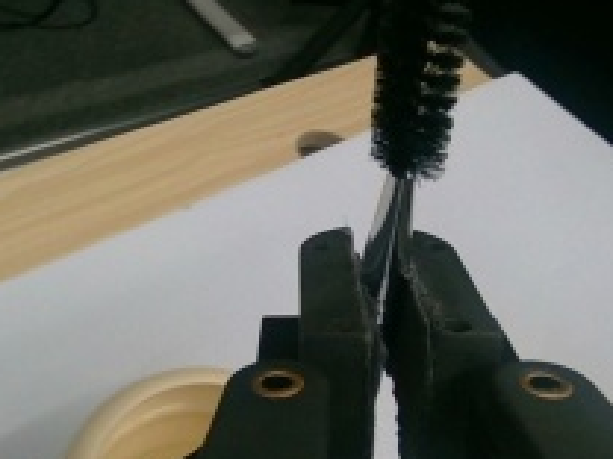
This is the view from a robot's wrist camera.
(1) What's the depth of the bristles near [419, 51] in this frame in centimetres? A rough figure will do. Tell me briefly.
Solution: Its depth is about 9 centimetres.
(2) Checking: how far is the point at [352, 331] from my camera right now in centimetres? A rough figure will do. Tell me briefly.
Solution: Maybe 8 centimetres.
(3) What's the straight distance from the bristles near [419, 51] over to the point at [10, 145] in centimetres? A rough figure will do. Tell me briefly.
Solution: My estimate is 136 centimetres.
(4) Find which of the point at [139, 13] and the point at [10, 145] lies farther from the camera. Tell me briefly.
Solution: The farther one is the point at [139, 13].
(5) Where along the depth axis is the point at [237, 27], counting from the camera in centimetres? A rough figure will do. Tell me briefly.
Solution: Maybe 169 centimetres.
(6) Work out how far the point at [39, 331] is from the camera's viewpoint. (Unit: centimetres) A rough figure will do. Tell me briefly.
Solution: Roughly 34 centimetres.
